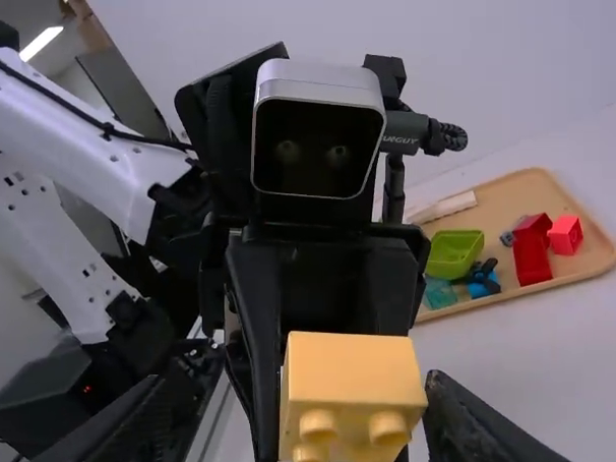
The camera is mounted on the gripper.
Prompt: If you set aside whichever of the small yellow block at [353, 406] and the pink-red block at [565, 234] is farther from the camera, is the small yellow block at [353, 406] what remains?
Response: yes

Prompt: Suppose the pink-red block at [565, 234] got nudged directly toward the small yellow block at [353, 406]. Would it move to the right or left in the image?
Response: left

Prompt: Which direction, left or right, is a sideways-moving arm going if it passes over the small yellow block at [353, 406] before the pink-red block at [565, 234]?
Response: right

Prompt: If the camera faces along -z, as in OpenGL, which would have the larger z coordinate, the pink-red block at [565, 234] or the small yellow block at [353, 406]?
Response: the small yellow block

